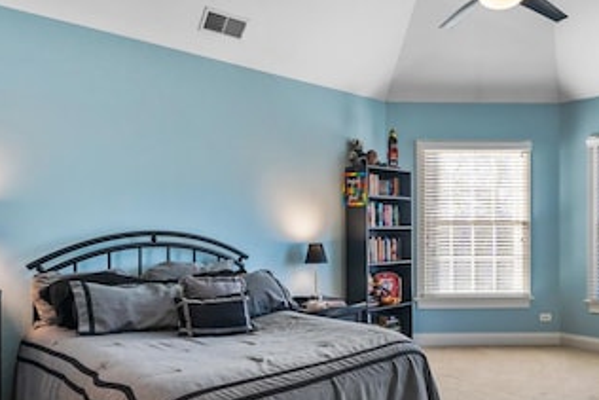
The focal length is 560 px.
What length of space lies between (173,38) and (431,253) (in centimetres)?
324

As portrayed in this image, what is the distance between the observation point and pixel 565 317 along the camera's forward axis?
18.5 ft

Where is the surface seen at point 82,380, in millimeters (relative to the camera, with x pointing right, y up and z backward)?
(-985, -855, -2851)

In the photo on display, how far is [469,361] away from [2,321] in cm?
375

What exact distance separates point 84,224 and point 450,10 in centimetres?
366

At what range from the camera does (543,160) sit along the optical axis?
580 centimetres

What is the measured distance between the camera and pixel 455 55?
564 centimetres

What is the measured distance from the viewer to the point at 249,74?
5.15 m

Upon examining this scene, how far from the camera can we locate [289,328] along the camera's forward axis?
3587mm

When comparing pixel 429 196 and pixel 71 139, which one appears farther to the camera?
pixel 429 196

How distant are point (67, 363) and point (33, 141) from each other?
1630 millimetres

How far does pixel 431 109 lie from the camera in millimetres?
6036

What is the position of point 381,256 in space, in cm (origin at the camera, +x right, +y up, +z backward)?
(86, -59, -567)

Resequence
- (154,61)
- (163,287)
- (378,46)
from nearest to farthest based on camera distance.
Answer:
1. (163,287)
2. (154,61)
3. (378,46)

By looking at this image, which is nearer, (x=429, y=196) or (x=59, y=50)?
(x=59, y=50)

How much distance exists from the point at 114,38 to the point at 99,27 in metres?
0.12

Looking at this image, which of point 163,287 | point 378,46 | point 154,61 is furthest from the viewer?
point 378,46

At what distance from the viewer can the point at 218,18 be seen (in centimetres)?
463

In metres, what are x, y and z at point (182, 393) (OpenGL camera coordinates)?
(-0.44, -0.76, -2.29)

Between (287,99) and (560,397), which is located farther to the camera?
(287,99)

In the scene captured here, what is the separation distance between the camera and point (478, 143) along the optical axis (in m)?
5.88

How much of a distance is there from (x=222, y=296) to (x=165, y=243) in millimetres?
984

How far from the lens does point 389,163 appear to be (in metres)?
5.82
